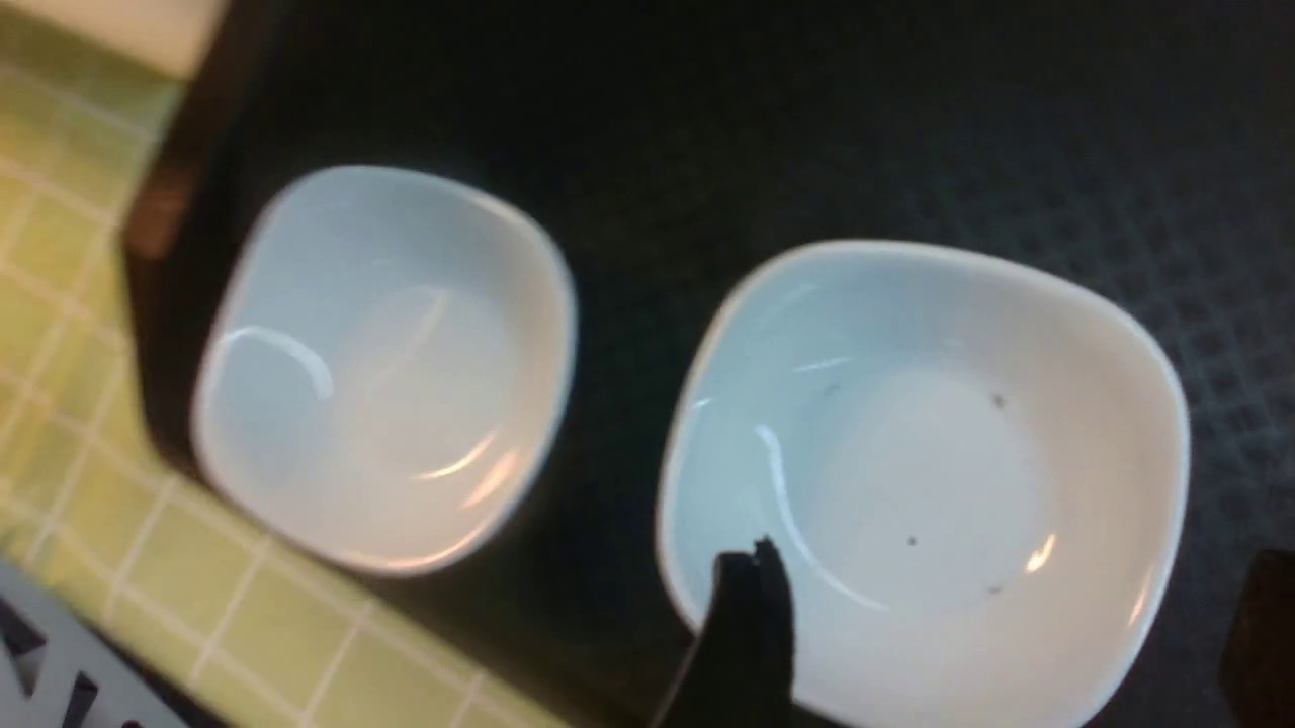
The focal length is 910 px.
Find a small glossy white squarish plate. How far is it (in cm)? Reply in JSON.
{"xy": [933, 413], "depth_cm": 25.6}
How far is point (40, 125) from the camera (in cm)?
37.3
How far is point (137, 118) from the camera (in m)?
0.358
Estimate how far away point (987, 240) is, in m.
0.257
